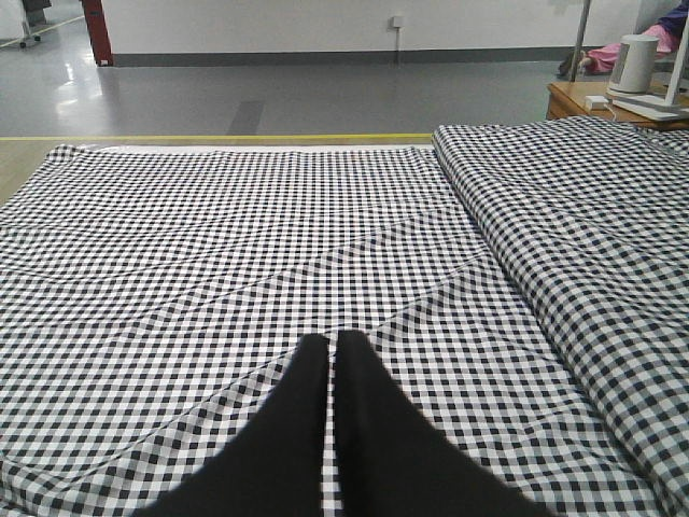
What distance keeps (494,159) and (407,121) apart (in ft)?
7.488

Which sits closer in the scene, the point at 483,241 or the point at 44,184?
the point at 483,241

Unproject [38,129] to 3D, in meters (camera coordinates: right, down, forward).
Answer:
(-1.907, -0.699, 3.470)

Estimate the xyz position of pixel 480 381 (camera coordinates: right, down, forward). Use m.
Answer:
(0.195, 0.191, 0.706)

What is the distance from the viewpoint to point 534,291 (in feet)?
2.651

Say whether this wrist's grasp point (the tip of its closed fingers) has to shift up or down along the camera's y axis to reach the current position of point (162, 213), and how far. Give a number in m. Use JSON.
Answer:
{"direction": "up", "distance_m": 0.081}

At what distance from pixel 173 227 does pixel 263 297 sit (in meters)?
0.326

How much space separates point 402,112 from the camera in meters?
3.565

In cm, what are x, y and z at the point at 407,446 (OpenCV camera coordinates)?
(1.0, 2.9, 7.4)

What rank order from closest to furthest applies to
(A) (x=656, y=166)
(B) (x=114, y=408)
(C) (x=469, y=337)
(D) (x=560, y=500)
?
(D) (x=560, y=500)
(B) (x=114, y=408)
(C) (x=469, y=337)
(A) (x=656, y=166)

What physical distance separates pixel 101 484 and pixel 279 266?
1.526 ft

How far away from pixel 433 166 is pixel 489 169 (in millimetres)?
226

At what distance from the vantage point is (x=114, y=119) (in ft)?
11.910

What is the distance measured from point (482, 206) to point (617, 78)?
118.3 cm

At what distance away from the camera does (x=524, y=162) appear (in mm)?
1172

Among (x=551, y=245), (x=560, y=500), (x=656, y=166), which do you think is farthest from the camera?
(x=656, y=166)

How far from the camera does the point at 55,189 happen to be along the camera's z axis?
4.178 feet

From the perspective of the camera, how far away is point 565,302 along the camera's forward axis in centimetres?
74.1

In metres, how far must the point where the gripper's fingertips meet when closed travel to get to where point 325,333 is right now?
0.682

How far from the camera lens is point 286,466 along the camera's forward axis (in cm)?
6.8

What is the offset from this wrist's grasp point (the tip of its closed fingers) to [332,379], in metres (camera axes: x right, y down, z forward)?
(-0.001, 0.087, 0.316)

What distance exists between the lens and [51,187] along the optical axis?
1274 millimetres

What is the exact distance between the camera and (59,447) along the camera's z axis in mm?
626

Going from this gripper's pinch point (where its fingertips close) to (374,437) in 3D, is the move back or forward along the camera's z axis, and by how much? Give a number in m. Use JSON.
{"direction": "back", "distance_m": 0.045}

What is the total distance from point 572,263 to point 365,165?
67.2 centimetres

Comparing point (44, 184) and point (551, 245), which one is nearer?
point (551, 245)

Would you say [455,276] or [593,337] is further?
[455,276]
